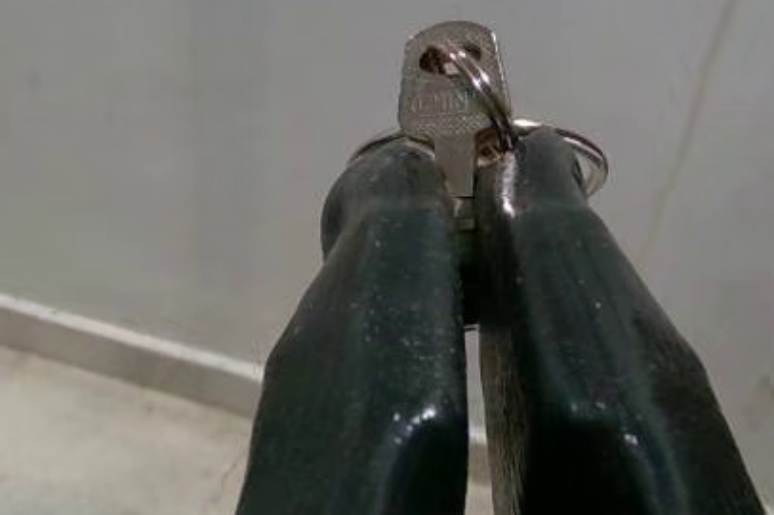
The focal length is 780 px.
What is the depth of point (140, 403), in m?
1.043
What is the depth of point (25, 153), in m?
0.932
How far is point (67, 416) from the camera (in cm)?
101.4
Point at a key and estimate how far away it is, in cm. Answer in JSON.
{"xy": [445, 115], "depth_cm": 9.6}
